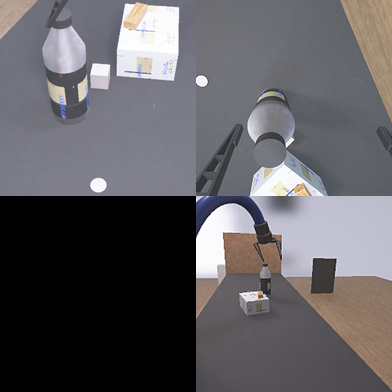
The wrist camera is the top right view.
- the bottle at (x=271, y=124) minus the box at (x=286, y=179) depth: -5.4 inches
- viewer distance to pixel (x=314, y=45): 11.8 inches
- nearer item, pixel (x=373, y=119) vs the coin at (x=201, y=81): the coin at (x=201, y=81)
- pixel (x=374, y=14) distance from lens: 42.6 inches
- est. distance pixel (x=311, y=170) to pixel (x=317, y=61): 10.6 inches
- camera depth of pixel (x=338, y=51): 12.1 inches
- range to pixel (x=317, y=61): 12.1 inches
